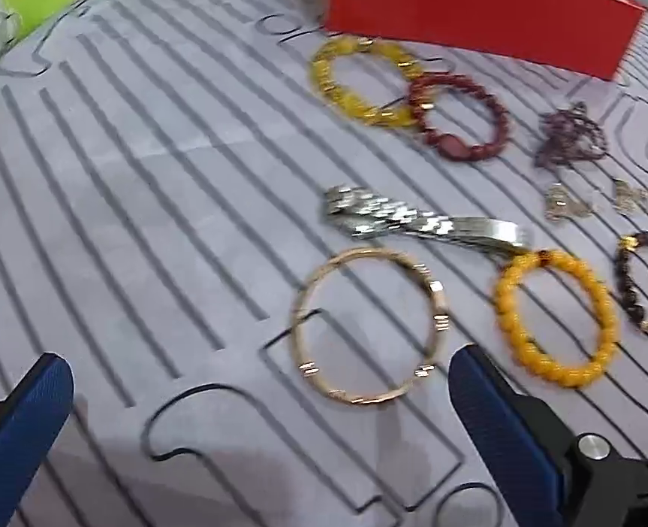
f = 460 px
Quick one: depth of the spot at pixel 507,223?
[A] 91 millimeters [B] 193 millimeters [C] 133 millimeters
B

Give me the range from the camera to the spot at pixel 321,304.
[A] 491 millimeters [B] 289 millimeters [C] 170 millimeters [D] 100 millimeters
C

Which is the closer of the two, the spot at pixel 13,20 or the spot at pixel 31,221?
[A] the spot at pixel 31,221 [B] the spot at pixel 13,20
A

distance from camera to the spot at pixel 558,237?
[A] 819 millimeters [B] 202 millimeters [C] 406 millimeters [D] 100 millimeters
B

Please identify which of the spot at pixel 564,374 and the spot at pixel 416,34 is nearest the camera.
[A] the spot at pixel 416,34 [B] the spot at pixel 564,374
B

